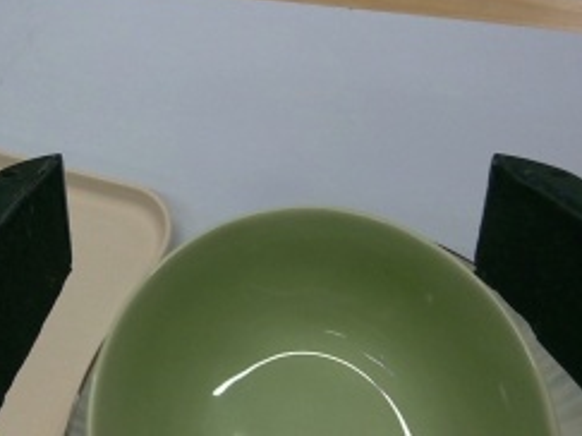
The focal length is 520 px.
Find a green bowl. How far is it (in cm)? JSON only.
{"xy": [319, 329], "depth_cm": 20.1}
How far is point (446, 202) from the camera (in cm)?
26.2
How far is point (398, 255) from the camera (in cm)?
17.3
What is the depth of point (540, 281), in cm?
8.2
